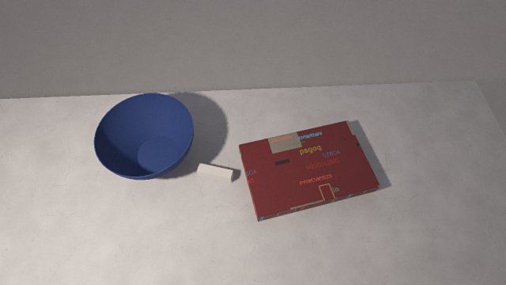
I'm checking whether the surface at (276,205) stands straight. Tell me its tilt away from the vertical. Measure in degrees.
90°
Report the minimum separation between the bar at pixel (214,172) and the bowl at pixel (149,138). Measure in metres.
0.031 meters
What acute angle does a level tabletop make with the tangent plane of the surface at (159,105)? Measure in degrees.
68°
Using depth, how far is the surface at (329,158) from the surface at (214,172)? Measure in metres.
0.223 meters
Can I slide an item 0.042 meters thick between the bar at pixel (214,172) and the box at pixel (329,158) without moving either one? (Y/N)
N
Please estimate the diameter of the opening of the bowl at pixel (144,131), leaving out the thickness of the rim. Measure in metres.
0.173 meters
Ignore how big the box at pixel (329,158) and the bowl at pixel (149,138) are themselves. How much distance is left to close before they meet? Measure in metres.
0.091 meters
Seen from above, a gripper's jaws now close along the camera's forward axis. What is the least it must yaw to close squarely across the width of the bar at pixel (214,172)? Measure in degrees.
13°
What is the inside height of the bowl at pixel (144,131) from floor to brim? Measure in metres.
0.086 meters
